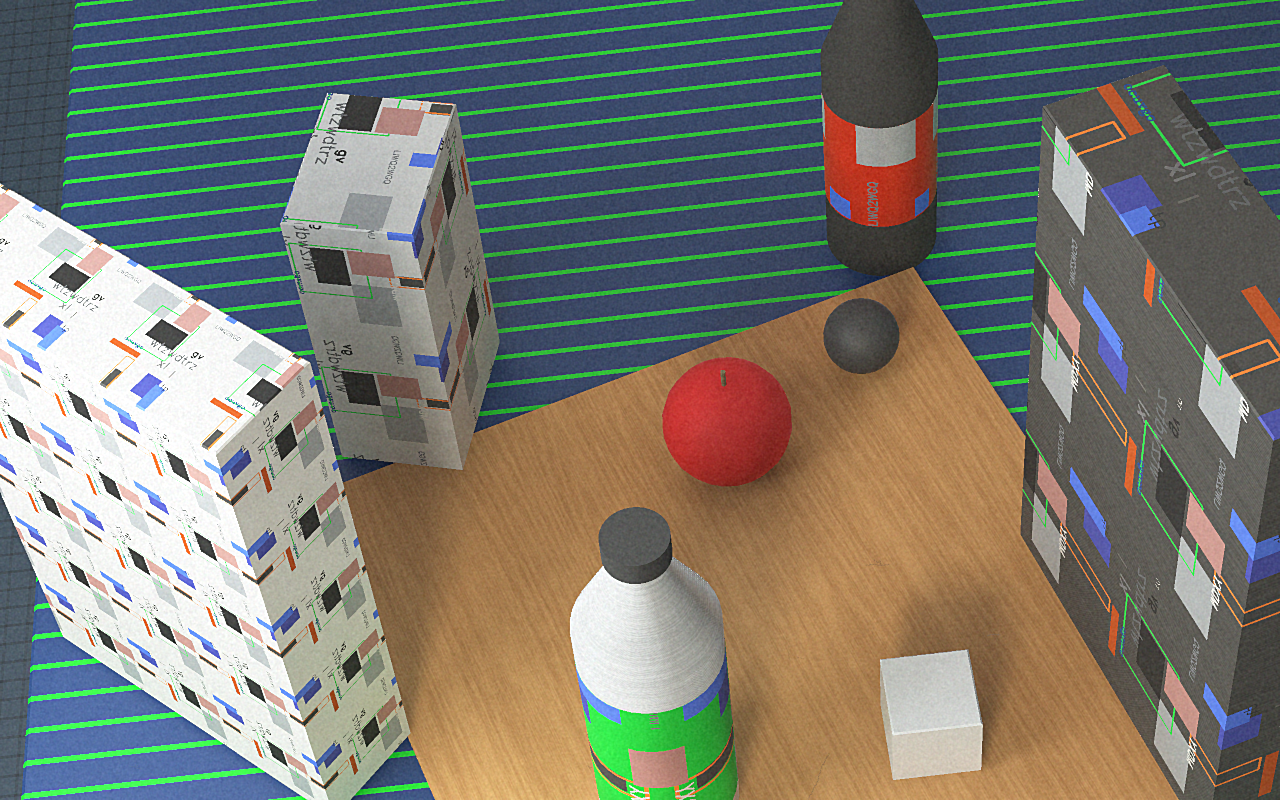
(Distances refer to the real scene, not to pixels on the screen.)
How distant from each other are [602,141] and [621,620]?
482mm

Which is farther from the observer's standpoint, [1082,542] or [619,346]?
[619,346]

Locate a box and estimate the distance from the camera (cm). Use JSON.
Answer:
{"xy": [393, 278], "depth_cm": 131.8}

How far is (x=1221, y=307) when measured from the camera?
1.07 meters

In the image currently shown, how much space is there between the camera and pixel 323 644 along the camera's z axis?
122.6cm

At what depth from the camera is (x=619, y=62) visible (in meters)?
1.61

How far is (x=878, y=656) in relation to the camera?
1.34 m

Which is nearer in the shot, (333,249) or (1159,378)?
(1159,378)

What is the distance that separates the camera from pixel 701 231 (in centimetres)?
152.7

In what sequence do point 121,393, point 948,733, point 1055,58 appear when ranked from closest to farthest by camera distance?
point 121,393 < point 948,733 < point 1055,58

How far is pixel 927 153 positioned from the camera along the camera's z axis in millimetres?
1438

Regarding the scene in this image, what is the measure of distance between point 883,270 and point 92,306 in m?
0.50

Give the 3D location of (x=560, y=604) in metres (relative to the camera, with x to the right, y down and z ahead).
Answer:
(-0.040, 0.102, 1.377)

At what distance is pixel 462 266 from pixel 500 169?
191mm

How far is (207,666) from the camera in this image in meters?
1.27

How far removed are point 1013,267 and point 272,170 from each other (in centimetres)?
42.6

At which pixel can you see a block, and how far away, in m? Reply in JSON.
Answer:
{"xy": [931, 714], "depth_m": 1.272}

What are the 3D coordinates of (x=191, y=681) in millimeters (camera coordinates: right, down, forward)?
(-212, 133, 1305)

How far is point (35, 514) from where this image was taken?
4.202ft
